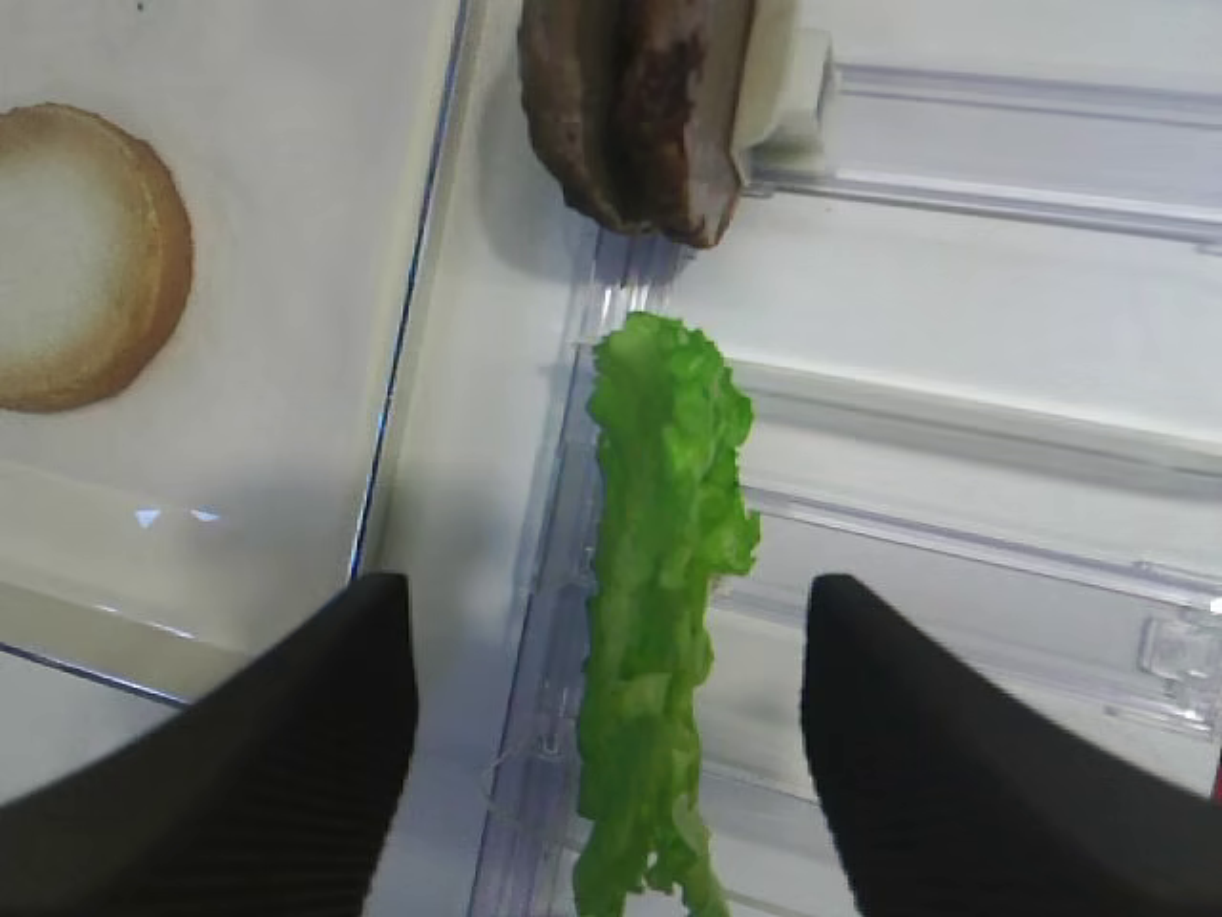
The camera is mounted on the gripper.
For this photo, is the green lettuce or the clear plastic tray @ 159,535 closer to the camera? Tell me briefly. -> The green lettuce is nearer.
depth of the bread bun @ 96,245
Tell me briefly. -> 11.1 inches.
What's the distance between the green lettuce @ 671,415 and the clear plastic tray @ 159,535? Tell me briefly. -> About 8.3 inches, straight-line.
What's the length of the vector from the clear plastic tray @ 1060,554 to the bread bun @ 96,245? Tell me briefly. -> Straight line: 11.2 inches.
